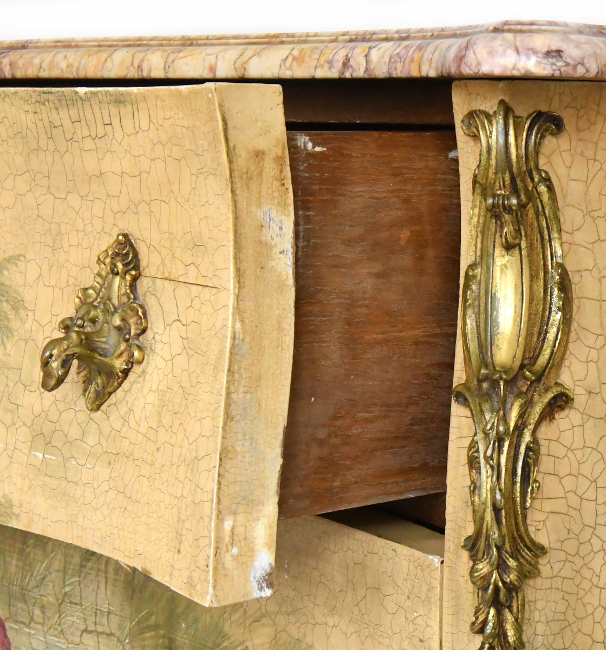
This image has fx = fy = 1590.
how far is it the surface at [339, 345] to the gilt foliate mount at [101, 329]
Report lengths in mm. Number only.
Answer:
117
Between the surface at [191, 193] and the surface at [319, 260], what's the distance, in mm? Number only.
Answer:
71
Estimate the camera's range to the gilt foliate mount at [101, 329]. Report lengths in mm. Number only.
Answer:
780
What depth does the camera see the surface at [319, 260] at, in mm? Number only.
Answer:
756
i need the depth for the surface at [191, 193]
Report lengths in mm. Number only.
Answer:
729
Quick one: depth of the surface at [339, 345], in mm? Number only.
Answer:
773
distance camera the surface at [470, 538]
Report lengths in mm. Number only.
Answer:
771
